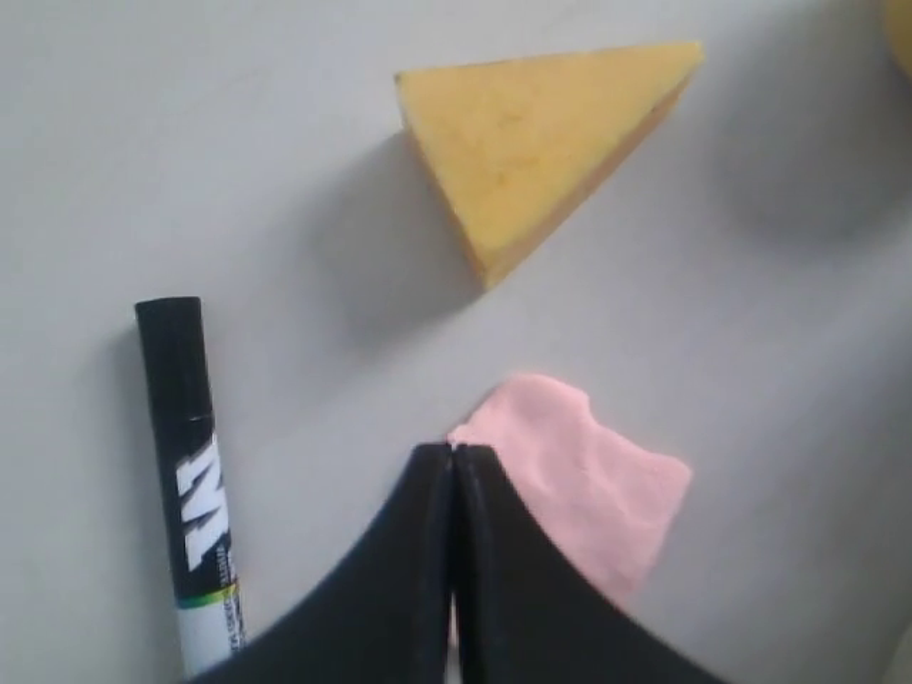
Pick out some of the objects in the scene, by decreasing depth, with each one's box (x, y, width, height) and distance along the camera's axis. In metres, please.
1. pink cloth: [449, 375, 242, 232]; 0.174 m
2. yellow object: [396, 43, 307, 243]; 0.154 m

